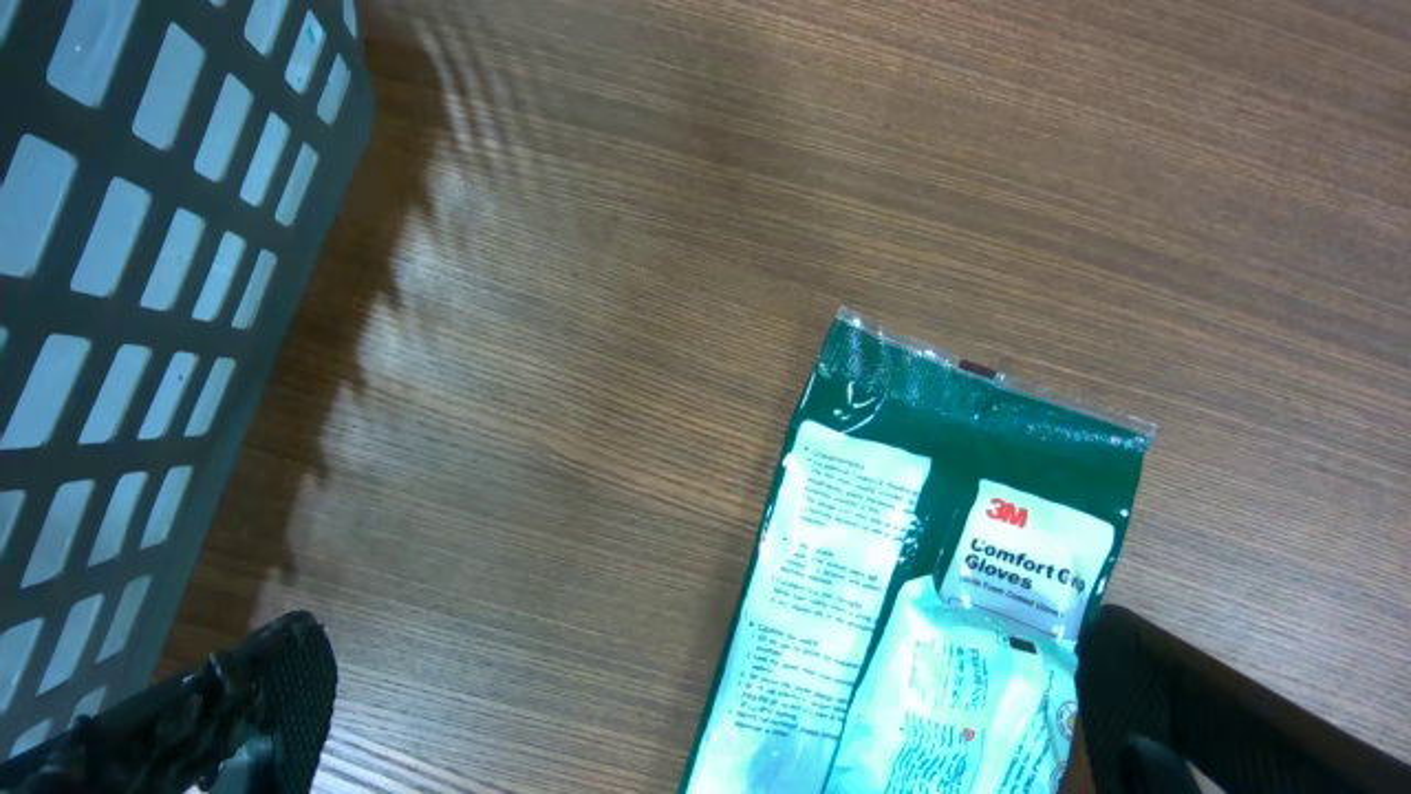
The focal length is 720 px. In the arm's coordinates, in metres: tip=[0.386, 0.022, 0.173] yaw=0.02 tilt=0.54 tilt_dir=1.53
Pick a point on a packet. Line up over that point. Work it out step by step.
Packet: pixel (953, 488)
Going straight down, the gripper lands at: (686, 525)
Error right in the picture ≈ 0.100 m
Error up in the picture ≈ 0.016 m
Picture right, in the arm's axes = (cos(yaw), sin(yaw)) = (cos(0.02), sin(0.02)) = (1.000, 0.020)
Picture up, in the arm's axes = (-sin(yaw), cos(yaw)) = (-0.020, 1.000)
Move = error right × picture right + error up × picture up = 0.100 × (1.000, 0.020) + 0.016 × (-0.020, 1.000) = (0.100, 0.018) m
Target = tip + move = (0.386, 0.022) + (0.100, 0.018) = (0.486, 0.040) m
Length of the move = √(0.100² + 0.018²) = 0.102 m
Lined up before moving (within 0.02 m)? 0.102 ≥ 0.02, so no
